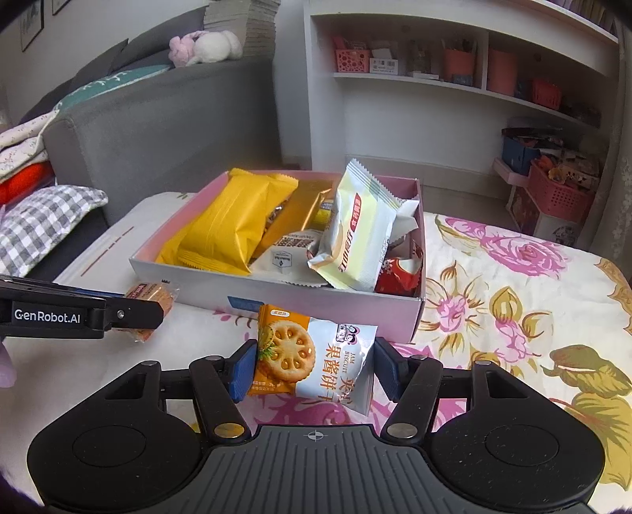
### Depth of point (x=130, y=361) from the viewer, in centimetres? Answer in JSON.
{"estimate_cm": 19.8}

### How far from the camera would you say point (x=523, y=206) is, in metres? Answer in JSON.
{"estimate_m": 0.815}

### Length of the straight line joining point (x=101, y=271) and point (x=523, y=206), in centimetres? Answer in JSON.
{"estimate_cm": 112.9}

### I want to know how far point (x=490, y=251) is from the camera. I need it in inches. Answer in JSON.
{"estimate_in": 11.0}

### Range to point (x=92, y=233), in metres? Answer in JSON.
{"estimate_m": 0.407}

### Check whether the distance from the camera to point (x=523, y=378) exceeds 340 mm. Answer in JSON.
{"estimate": false}

